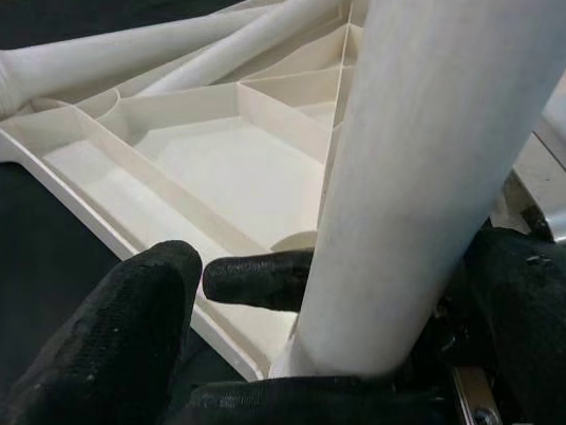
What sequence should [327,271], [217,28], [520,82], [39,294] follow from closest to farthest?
[520,82] → [327,271] → [39,294] → [217,28]

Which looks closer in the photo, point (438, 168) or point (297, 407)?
point (438, 168)

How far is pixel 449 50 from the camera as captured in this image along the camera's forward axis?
6.2 cm

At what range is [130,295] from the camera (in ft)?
0.248

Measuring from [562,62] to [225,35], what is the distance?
0.415 metres

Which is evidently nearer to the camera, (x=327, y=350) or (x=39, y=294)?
(x=327, y=350)

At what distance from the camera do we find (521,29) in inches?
2.32

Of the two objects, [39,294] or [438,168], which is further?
[39,294]

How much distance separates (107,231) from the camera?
28.5 cm

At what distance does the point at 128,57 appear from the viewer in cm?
39.3

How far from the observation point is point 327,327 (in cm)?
10.8

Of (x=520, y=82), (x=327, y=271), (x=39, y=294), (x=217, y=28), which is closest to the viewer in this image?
(x=520, y=82)

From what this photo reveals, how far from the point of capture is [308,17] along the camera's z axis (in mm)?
449

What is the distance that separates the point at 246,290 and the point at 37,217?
262 mm

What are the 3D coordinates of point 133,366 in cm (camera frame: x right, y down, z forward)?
(-2.3, 2.4, 6.9)

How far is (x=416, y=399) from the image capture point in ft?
0.356

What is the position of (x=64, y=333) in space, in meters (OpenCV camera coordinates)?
(-0.033, 0.018, 0.068)

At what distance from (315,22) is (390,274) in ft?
1.405

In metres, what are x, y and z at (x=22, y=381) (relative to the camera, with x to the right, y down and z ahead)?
(-0.035, 0.023, 0.061)

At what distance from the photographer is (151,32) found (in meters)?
0.407

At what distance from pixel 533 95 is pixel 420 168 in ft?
0.068

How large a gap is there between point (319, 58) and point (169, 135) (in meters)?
0.165
